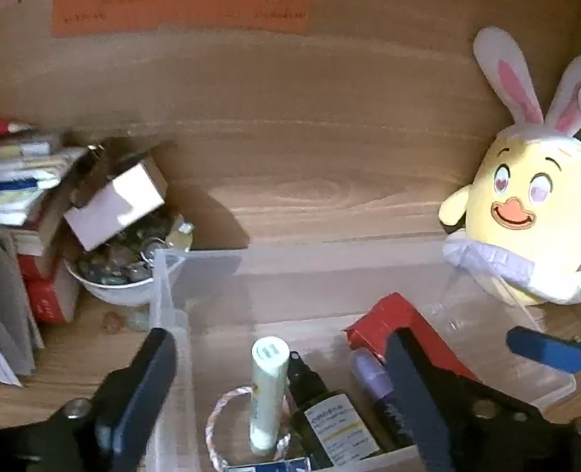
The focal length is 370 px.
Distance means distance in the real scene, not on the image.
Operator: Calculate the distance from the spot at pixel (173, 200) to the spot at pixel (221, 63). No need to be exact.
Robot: 133 mm
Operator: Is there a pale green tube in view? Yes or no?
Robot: yes
